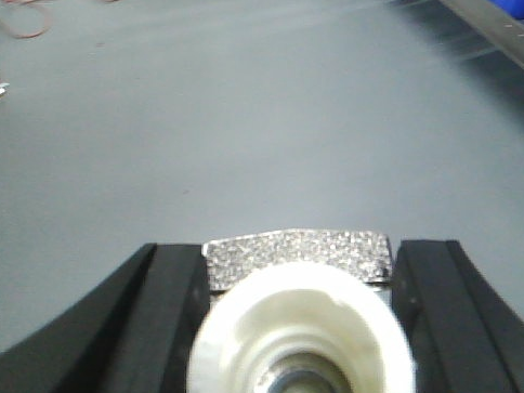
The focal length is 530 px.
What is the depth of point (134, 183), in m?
1.635
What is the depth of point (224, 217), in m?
1.533
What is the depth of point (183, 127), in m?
1.877
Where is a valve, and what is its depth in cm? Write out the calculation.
Location: (284, 303)
Edge pixels: (197, 333), (404, 333)
Apparent span = 404 - 197 = 207 px
Actual span: about 4.0 cm
Depth = focal length * actual span / apparent span = 530 * 4.0 / 207 = 10.2 cm
